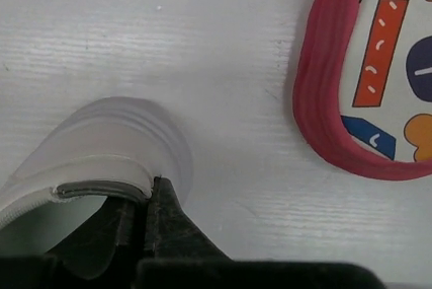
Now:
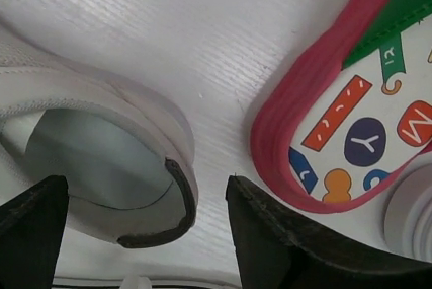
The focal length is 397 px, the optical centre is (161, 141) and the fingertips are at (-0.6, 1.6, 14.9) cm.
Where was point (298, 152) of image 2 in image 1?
[354, 117]
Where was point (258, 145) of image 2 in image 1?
[308, 128]
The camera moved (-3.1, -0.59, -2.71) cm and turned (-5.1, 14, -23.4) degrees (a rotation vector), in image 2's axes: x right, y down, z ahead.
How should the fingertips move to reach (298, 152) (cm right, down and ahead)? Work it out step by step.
Match in image 1: (354, 117)
Lens distortion: small
Corrected for the turn = (354, 117) rotated by (5.1, -14, 23.4) degrees = (248, 140)
Disparity in x = 248 - 298 = -50 px
Pixels from centre = 248 - 161 = 87 px
Depth = (focal length · move right - pixels from centre · move ahead) / disparity = (397 · (-3.1) - 87 · (-2.71)) / (-50) = (-1230.7 - (-235.77)) / (-50) = -994.93 / (-50) = 19.9 cm
Right of the camera = (x - centre x) · depth / focal length = (298 - 161) · 19.9 / 397 = 6.9 cm
Down from the camera = (y - centre y) · depth / focal length = (152 - 141) · 19.9 / 397 = 0.6 cm
From the fingertips = (right, down, depth) - fingertips = (6.9, 0.6, 19.9) - (-0.6, 1.6, 14.9) = (7.5, -1.0, 5.0) cm
If I closed now, would that point be between the fingertips? no
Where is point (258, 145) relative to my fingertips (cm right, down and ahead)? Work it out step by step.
Match in image 1: (308, 128)
Lens distortion: small
Corrected for the turn = (308, 128) rotated by (5.1, -14, 23.4) degrees = (208, 132)
Disparity in x = 208 - 258 = -50 px
Pixels from centre = 208 - 161 = 47 px
Depth = (focal length · move right - pixels from centre · move ahead) / disparity = (397 · (-3.1) - 47 · (-2.71)) / (-50) = (-1230.7 - (-127.37)) / (-50) = -1103.33 / (-50) = 22.1 cm
Right of the camera = (x - centre x) · depth / focal length = (258 - 161) · 22.1 / 397 = 5.4 cm
Down from the camera = (y - centre y) · depth / focal length = (145 - 141) · 22.1 / 397 = 0.2 cm
From the fingertips = (right, down, depth) - fingertips = (5.4, 0.2, 22.1) - (-0.6, 1.6, 14.9) = (6.0, -1.4, 7.2) cm
If I closed now, would that point be between the fingertips? no
